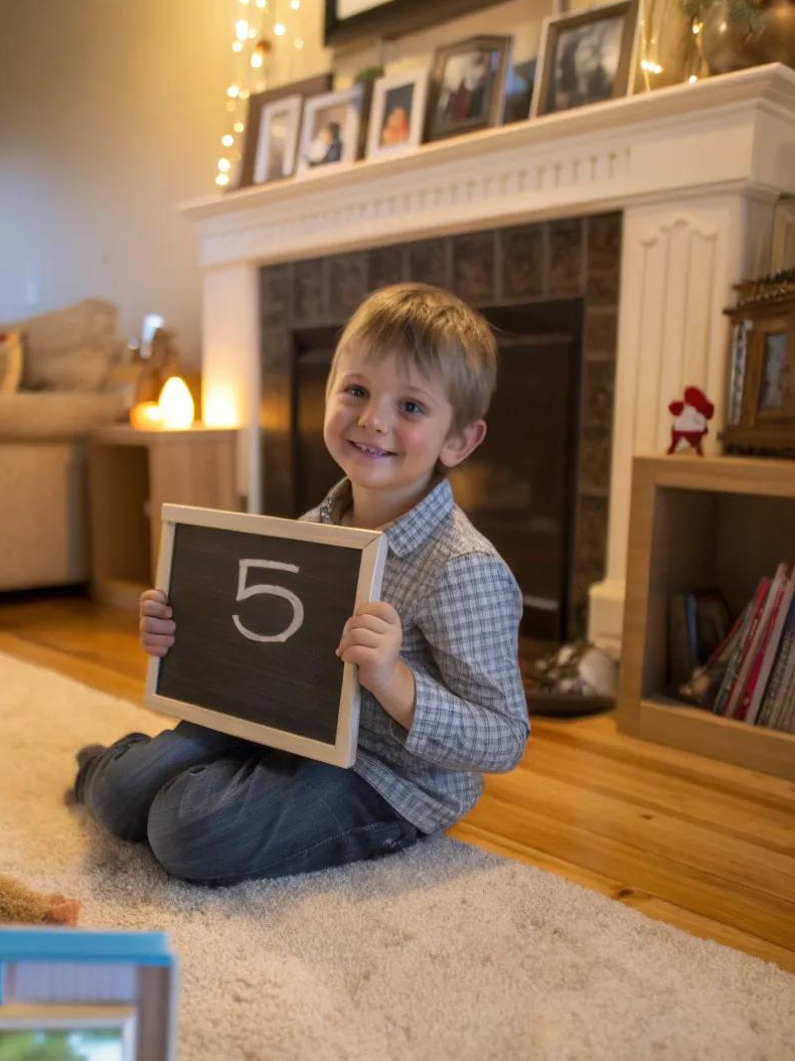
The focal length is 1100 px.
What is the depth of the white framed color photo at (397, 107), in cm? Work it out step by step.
Opposite edges: (402, 71), (392, 156)
Physical size ≈ 21.3 cm
Size in pixels = √((402 - 392)² + (156 - 71)²) = 86 px
Depth = focal length · physical size / size in pixels = 1100 · 21.3 / 86 = 272.4 cm
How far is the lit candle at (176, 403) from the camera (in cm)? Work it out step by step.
Opposite edges: (176, 375), (176, 430)
Physical size ≈ 16.6 cm
Size in pixels = 430 - 375 = 55 px
Depth = focal length · physical size / size in pixels = 1100 · 16.6 / 55 = 332.0 cm
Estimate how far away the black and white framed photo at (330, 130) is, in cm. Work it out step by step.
Opposite edges: (362, 86), (297, 175)
Physical size ≈ 29.3 cm
Size in pixels = √((362 - 297)² + (175 - 86)²) = 110 px
Depth = focal length · physical size / size in pixels = 1100 · 29.3 / 110 = 293.0 cm
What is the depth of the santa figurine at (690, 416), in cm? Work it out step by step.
Opposite edges: (695, 386), (696, 454)
Physical size ≈ 12.8 cm
Size in pixels = √((696 - 695)² + (454 - 386)²) = 68 px
Depth = focal length · physical size / size in pixels = 1100 · 12.8 / 68 = 207.1 cm
